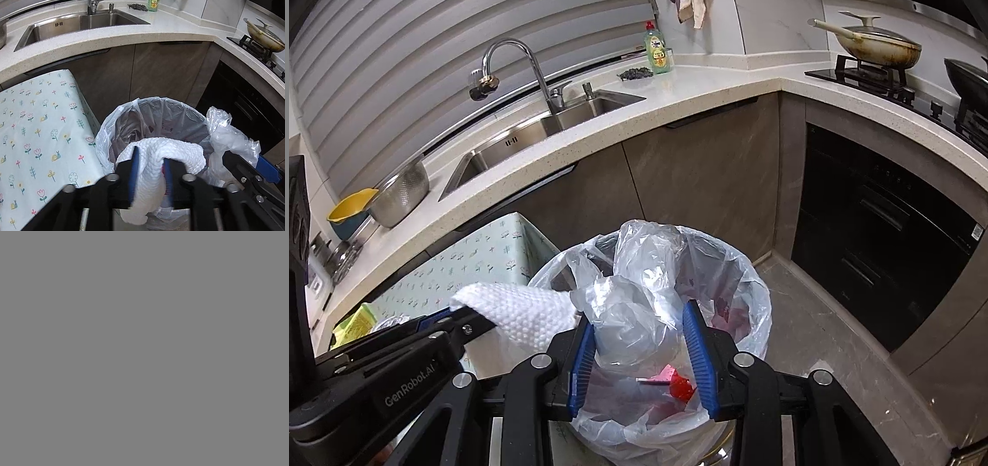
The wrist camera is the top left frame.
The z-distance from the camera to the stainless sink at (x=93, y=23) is 70.4 centimetres.
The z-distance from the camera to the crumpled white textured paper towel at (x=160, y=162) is 10.6 centimetres.
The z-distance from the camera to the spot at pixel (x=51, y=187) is 17.8 centimetres.
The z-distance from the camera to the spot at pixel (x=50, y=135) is 23.9 centimetres.
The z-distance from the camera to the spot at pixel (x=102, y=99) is 61.4 centimetres.
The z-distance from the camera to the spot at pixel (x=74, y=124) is 26.2 centimetres.
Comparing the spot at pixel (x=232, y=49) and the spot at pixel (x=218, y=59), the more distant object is the spot at pixel (x=218, y=59).
